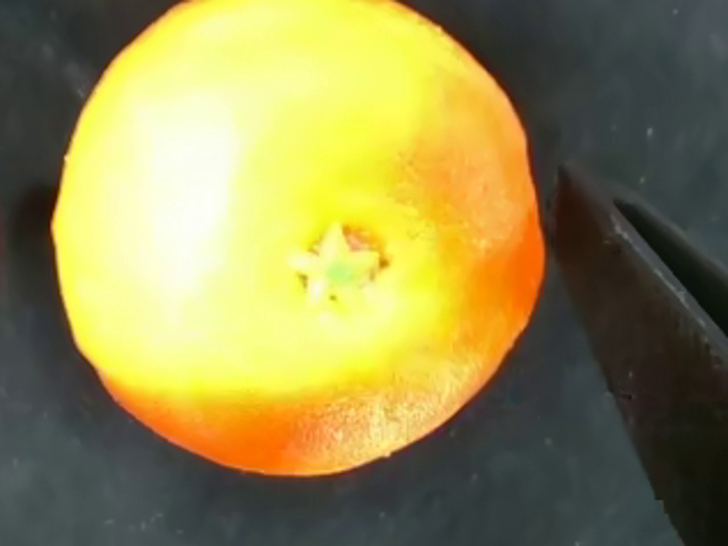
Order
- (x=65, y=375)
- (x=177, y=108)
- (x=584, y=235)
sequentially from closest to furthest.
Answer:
(x=177, y=108)
(x=584, y=235)
(x=65, y=375)

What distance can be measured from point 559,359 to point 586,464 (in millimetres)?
26

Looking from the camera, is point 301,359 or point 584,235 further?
point 584,235

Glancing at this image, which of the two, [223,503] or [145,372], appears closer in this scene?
[145,372]

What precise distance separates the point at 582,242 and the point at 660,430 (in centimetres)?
2.9

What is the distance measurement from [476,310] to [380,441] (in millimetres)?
22

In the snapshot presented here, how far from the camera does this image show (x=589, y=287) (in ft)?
0.379

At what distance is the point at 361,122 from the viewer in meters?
0.089

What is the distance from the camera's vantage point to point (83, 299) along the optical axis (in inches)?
3.62

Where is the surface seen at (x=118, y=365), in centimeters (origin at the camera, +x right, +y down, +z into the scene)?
(-3.2, 1.2, 9.3)

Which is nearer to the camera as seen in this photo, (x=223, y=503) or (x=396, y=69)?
(x=396, y=69)

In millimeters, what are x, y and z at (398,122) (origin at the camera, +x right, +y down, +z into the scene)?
(4, -18, 91)

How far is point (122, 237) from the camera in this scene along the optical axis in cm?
8.7

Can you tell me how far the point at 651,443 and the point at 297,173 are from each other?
5.6 cm

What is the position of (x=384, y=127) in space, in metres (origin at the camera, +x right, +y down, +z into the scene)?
(0.002, -0.018, 0.090)

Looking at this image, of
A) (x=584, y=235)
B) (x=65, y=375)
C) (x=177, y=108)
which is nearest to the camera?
(x=177, y=108)

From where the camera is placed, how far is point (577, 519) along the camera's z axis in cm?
18.1

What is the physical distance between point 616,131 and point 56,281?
115mm

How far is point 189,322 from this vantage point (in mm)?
88

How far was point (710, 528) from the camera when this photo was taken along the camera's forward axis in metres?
0.093

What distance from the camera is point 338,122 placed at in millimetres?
89

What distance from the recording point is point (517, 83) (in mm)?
152

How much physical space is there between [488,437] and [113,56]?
110 mm
